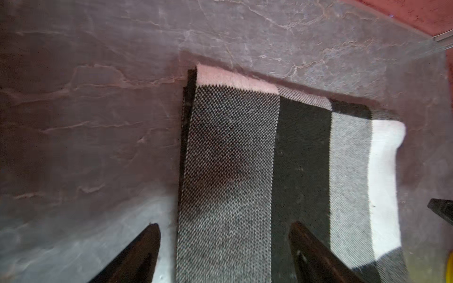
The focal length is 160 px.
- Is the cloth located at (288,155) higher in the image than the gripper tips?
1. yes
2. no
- 1
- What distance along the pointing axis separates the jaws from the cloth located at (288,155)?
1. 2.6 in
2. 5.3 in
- 1
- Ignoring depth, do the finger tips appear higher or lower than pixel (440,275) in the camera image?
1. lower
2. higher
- 2
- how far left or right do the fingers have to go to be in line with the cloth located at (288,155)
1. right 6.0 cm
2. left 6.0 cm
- 1
